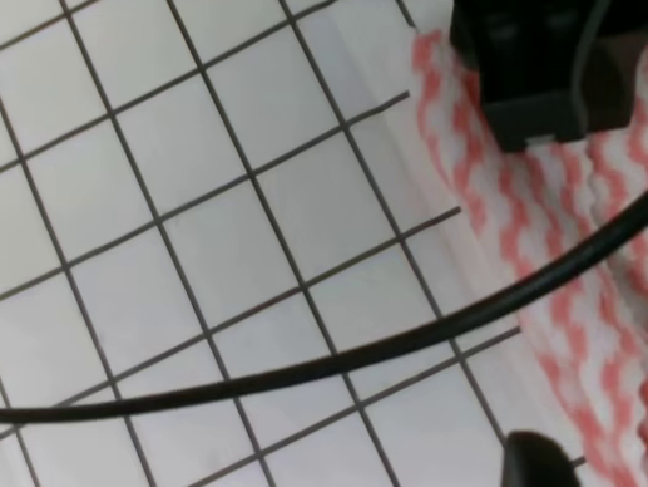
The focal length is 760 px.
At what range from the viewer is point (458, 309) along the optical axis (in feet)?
0.902

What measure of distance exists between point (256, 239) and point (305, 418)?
71 mm

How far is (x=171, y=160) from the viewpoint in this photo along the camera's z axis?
0.304 m

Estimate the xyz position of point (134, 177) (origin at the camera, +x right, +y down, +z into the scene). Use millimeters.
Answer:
(-75, -26, 305)

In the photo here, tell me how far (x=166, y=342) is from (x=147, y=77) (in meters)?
0.105

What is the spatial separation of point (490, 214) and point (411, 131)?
4.3 cm

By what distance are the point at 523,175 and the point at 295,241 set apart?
8.7 centimetres

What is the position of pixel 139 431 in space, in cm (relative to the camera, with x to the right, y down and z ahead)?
(-7.2, 7.4, 29.6)

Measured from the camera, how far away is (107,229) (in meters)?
0.306

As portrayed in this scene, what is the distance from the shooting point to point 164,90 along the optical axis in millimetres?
307

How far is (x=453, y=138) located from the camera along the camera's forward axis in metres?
0.284

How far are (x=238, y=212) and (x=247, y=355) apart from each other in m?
0.055

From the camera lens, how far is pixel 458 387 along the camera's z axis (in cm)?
27.5

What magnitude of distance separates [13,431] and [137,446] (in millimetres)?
53

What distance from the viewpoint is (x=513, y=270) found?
274mm

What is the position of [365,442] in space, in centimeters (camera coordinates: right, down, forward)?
(1.5, 7.3, 27.8)

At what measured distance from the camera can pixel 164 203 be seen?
30.2cm

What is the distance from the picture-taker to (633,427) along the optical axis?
0.859 ft
